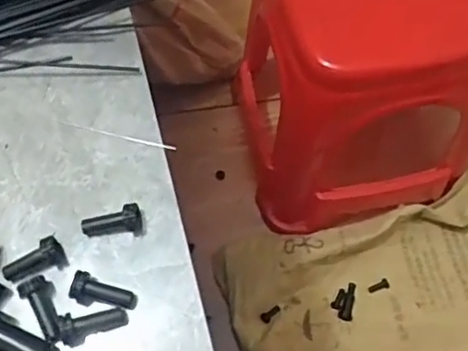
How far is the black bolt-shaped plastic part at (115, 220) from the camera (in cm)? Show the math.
Endpoints: (81, 222), (142, 219)
Real size ~ 4.0 cm
Apparent size = sqrt((142 - 81)**2 + (222 - 219)**2) = 61 px
Focal length ~ 590 px
Distance = focal length * real size / apparent size = 590 * 4.0 / 61 = 38.7 cm
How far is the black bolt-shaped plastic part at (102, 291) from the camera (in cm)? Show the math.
Endpoints: (71, 282), (133, 309)
Real size ~ 4.2 cm
Apparent size = sqrt((133 - 71)**2 + (309 - 282)**2) = 68 px
Distance = focal length * real size / apparent size = 590 * 4.2 / 68 = 36.4 cm
